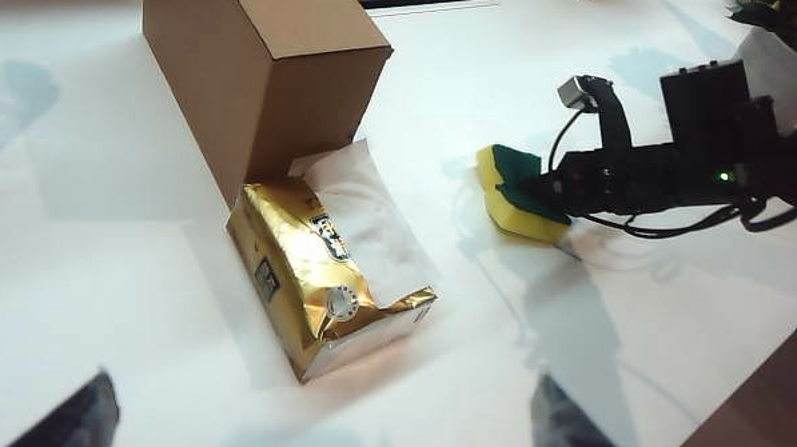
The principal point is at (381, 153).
hey, could you tell me where the tissue pack is compared to the gripper's fingertips? i'd like x, y, z in meters, with the camera's axes being x right, y down, z forward.
Answer:
(-0.026, 0.069, 0.299)
